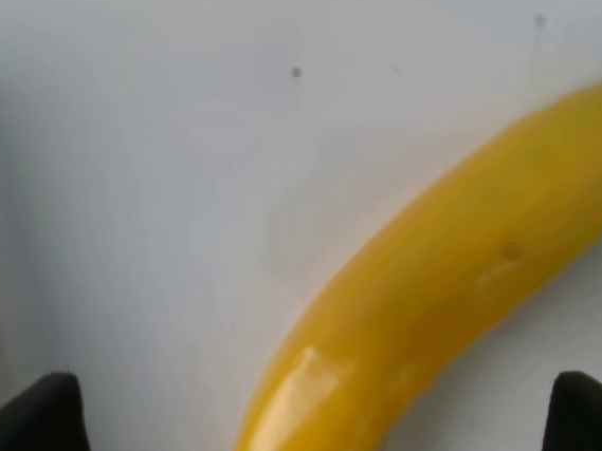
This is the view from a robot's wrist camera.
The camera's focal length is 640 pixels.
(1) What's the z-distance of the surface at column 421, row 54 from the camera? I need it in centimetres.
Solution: approx. 20.2 cm
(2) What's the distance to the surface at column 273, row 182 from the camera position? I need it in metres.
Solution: approx. 0.216 m
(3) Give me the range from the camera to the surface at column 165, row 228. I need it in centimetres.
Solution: approx. 22.2 cm
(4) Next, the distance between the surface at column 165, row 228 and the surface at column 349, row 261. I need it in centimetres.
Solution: approx. 6.6 cm
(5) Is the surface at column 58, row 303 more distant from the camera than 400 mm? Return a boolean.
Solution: false
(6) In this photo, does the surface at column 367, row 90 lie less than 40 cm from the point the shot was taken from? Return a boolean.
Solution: true
